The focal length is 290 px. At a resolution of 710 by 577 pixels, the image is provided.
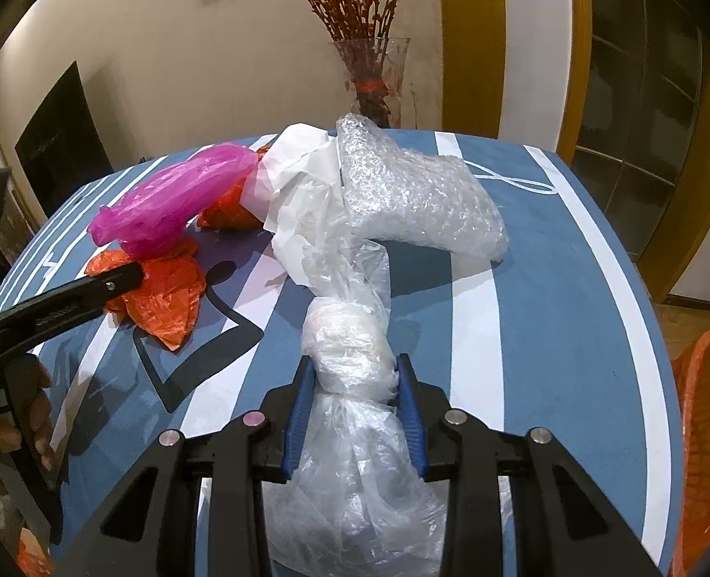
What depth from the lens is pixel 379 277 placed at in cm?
14.1

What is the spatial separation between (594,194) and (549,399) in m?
1.357

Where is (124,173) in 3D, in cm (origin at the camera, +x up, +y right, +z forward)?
(26.6, -52.9, 46.7)

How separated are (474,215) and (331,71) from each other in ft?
2.396

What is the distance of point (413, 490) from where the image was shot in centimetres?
8.6

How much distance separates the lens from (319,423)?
101mm

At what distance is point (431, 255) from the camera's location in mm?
187

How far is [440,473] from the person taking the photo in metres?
0.061

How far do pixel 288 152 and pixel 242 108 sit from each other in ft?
2.634

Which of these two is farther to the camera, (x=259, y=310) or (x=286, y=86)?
(x=286, y=86)

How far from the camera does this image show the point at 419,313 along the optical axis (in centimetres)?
15.8

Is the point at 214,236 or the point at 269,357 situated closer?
the point at 269,357

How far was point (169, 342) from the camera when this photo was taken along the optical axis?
148 mm

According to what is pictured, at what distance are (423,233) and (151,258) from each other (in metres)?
0.195

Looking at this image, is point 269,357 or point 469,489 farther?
point 269,357

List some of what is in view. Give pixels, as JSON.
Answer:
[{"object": "glass vase", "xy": [373, 80]}, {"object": "orange basket", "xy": [706, 436]}, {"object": "clear plastic bag", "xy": [352, 361]}]

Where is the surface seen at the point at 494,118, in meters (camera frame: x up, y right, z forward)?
(0.456, 0.371, 0.613)

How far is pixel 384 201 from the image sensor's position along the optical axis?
0.452 ft
